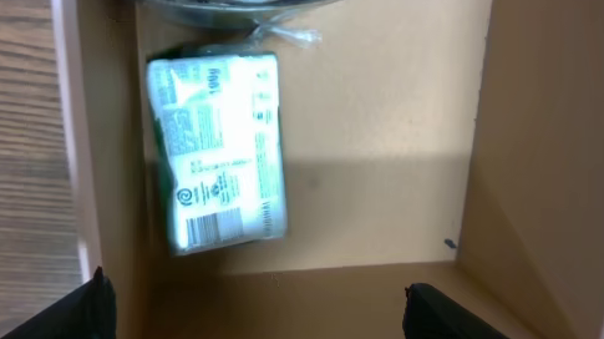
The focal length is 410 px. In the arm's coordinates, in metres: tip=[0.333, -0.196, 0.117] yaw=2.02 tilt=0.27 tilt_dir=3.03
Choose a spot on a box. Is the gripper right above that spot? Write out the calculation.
Box: pixel (471, 126)
Spot straight below the gripper: (232, 182)
Error right in the picture ≈ 0.135 m
Error up in the picture ≈ 0.020 m
Picture right, in the arm's axes = (cos(yaw), sin(yaw)) = (cos(2.02), sin(2.02)) = (-0.434, 0.901)
Picture up, in the arm's axes = (-sin(yaw), cos(yaw)) = (-0.901, -0.434)
Move = error right * picture right + error up * picture up = 0.135 * (-0.434, 0.901) + 0.020 * (-0.901, -0.434) = (-0.077, 0.113) m
Target = tip + move = (0.333, -0.196) + (-0.077, 0.113) = (0.256, -0.083) m
Distance to move = sqrt((-0.077)^2 + 0.113^2) = 0.137 m
Lined up (within 0.02 m)? 0.137 >= 0.02, so no
